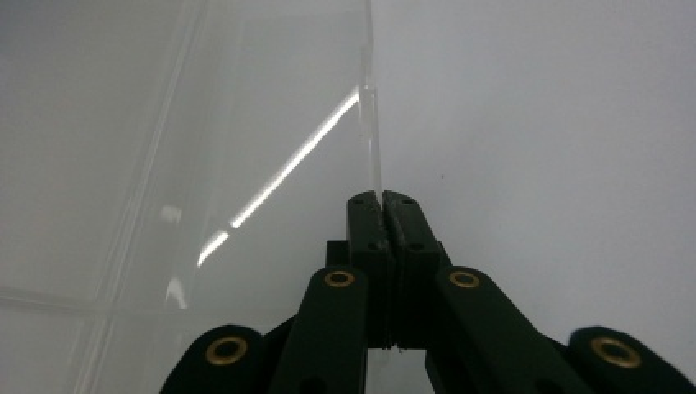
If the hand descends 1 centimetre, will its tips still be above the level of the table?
Yes
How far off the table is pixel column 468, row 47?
Approximately 0.0 centimetres
